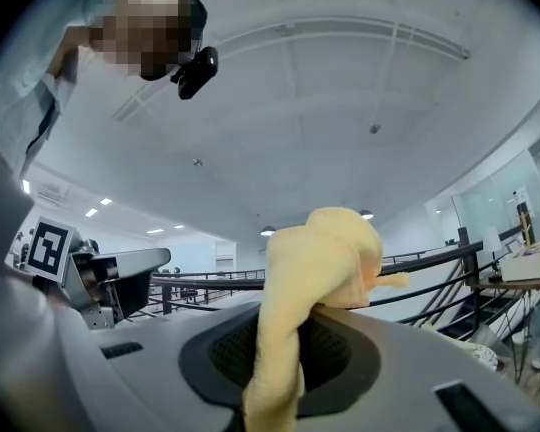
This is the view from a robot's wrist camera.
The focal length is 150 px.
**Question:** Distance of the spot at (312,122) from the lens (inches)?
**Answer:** Somewhere near 101.7 in.

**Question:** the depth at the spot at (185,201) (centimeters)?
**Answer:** Around 348.9 cm.

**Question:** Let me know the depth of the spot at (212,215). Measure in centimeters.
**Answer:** 440.1 cm.

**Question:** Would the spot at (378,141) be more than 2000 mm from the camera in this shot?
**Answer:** Yes.

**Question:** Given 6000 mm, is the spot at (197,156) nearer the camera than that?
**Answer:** Yes.

